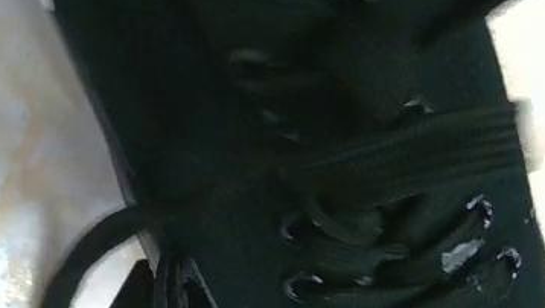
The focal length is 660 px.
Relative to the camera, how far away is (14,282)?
160mm

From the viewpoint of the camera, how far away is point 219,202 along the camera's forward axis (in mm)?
135

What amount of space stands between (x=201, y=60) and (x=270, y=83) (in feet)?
0.046

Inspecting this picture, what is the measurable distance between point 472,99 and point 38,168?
3.91 inches

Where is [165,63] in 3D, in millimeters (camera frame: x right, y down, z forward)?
(-21, -17, 127)

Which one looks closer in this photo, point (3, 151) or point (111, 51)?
point (111, 51)

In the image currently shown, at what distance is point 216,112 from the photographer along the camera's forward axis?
0.130 metres

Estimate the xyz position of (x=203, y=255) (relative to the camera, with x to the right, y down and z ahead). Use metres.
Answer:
(-0.015, 0.021, 0.138)

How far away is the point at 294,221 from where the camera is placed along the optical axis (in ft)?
0.455

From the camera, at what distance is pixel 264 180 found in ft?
0.444

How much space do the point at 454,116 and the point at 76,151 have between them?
0.281ft

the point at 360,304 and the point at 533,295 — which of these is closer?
the point at 360,304

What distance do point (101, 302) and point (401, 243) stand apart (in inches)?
3.16

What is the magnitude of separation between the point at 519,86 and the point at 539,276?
0.209ft

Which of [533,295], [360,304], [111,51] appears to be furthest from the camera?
[533,295]

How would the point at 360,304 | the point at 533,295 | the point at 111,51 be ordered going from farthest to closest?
the point at 533,295
the point at 360,304
the point at 111,51

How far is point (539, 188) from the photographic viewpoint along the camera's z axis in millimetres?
227

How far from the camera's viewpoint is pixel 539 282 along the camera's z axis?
0.170m

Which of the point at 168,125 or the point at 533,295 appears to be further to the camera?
the point at 533,295

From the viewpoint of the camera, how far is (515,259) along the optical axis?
6.45 inches

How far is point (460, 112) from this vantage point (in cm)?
14.3

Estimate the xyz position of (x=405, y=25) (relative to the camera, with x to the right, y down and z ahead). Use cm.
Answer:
(2.5, -2.5, 13.5)
